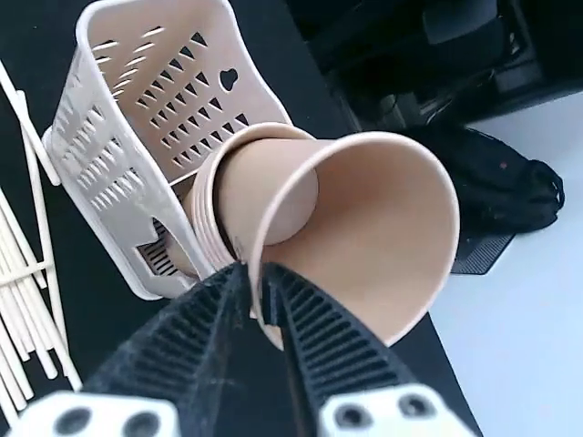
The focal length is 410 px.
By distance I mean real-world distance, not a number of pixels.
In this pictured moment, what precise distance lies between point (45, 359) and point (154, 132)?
167mm

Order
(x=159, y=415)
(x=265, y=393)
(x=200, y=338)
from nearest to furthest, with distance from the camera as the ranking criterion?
(x=159, y=415) → (x=200, y=338) → (x=265, y=393)

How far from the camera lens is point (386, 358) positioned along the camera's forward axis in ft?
0.297

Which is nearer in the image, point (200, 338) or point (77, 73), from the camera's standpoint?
point (200, 338)

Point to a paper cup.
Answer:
(383, 228)

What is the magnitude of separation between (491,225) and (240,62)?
3.643ft

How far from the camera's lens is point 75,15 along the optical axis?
289 millimetres

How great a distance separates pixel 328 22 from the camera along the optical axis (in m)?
0.664

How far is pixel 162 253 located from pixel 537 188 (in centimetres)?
112.4

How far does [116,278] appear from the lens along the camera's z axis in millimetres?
290

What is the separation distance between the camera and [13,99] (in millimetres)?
262

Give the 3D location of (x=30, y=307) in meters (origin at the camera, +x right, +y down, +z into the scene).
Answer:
(-0.172, 0.056, 0.262)

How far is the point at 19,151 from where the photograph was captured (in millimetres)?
265

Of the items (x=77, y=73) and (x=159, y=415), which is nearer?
(x=159, y=415)

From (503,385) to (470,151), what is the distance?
63.3 centimetres

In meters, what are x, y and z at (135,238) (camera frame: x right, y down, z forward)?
(-0.098, 0.011, 0.245)

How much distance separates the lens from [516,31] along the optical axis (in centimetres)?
111.6

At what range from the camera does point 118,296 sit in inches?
11.41
